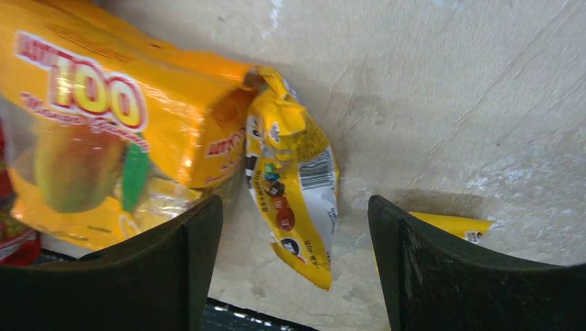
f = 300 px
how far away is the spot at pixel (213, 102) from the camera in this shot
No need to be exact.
Roughly 5 in.
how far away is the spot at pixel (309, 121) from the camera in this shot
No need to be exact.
Roughly 6 in.
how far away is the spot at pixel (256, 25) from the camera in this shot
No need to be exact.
Roughly 7 in.
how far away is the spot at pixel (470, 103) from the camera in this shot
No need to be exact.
Roughly 6 in.
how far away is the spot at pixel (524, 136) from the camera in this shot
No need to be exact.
Roughly 6 in.
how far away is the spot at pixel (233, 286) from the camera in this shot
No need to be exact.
Roughly 10 in.
